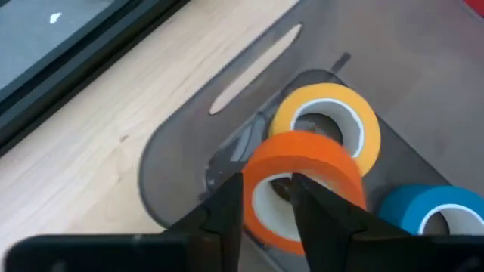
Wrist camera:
The yellow roll at x=333, y=113 is the target. How far do I shift sideways and vertically to align?
right 4.3 cm, then up 1.9 cm
Is the orange tape roll at x=304, y=153 on the left or right of the gripper as seen in the photo?
right
In the approach direction, what's the distance between the fingertips and the yellow roll at x=333, y=113?
4.6 cm
